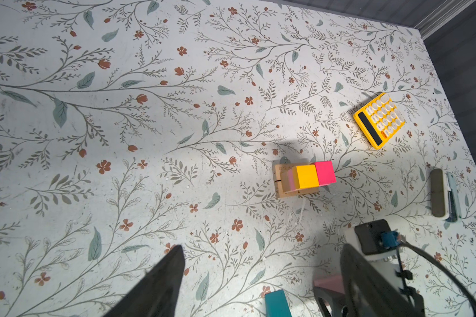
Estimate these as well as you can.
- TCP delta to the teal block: right 1.9 centimeters, down 21.7 centimeters and forward 9.0 centimeters
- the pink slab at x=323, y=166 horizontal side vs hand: right
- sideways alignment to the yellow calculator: right 26.3 centimeters
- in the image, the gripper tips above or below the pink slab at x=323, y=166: below
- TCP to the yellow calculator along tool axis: 34.1 centimeters
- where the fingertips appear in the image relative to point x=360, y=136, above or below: below
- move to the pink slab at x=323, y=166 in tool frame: right 9.2 centimeters, down 6.2 centimeters and forward 17.5 centimeters
